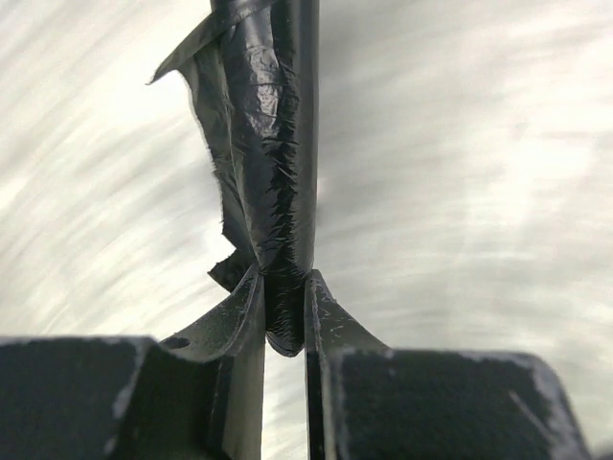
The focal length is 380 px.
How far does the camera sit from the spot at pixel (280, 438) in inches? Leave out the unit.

9.9

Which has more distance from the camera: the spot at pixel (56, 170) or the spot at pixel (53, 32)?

spot at pixel (56, 170)

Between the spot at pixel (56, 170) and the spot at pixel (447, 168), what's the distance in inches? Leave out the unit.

7.1

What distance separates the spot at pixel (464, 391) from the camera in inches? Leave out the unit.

1.2

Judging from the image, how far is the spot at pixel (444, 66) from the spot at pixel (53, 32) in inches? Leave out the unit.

6.2

